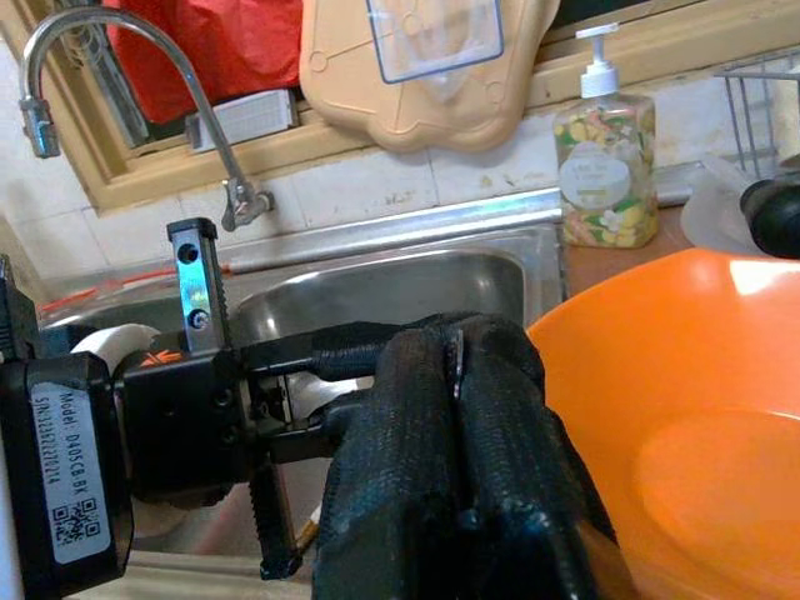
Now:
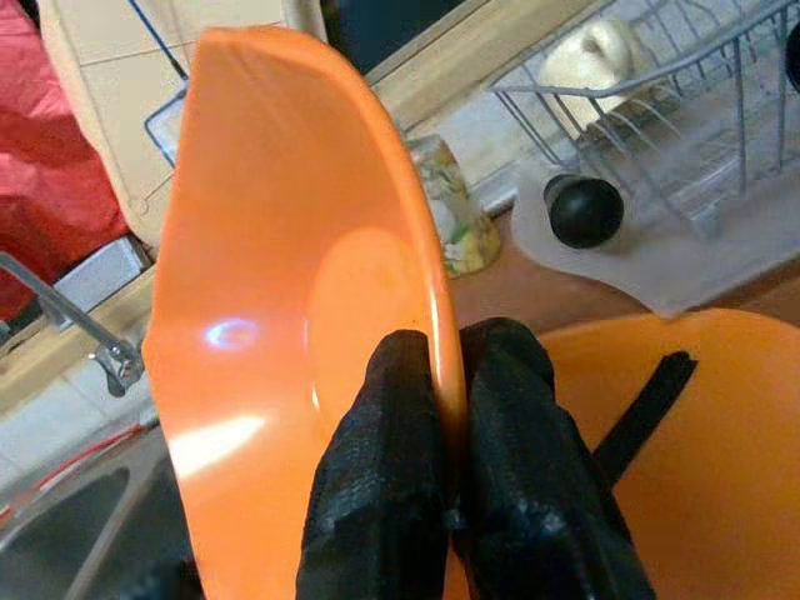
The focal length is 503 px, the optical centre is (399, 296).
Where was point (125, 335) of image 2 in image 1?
[252, 180]
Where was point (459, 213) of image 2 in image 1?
[636, 183]
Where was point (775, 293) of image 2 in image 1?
out of view
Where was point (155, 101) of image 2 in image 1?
out of view
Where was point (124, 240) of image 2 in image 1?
[285, 93]
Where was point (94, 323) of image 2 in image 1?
[232, 157]
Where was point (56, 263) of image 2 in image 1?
[216, 89]
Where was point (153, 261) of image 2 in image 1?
[302, 123]
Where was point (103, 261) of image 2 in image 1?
[258, 105]
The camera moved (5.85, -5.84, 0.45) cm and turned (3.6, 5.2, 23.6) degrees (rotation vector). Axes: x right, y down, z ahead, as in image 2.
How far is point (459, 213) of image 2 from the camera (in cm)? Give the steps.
Same point in image 1: (636, 183)
Lens distortion: small
With the camera's turn undone = (636, 183) rotated by (-3.6, -5.2, -23.6) degrees = (525, 146)
Disparity in y = 146 - 213 = -67 px
Pixels from centre = 146 - 296 = -150 px
Depth = (focal length × move down - pixels from centre × move ahead) / disparity = (503 × (-5.84) - (-150) × 0.45) / (-67) = (-2937.52 - (-67.5)) / (-67) = -2870.02 / (-67) = 42.8 cm
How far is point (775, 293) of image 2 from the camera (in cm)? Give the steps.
Same point in image 1: out of view, so can't triangulate
Estimated depth ≈ 23.4 cm
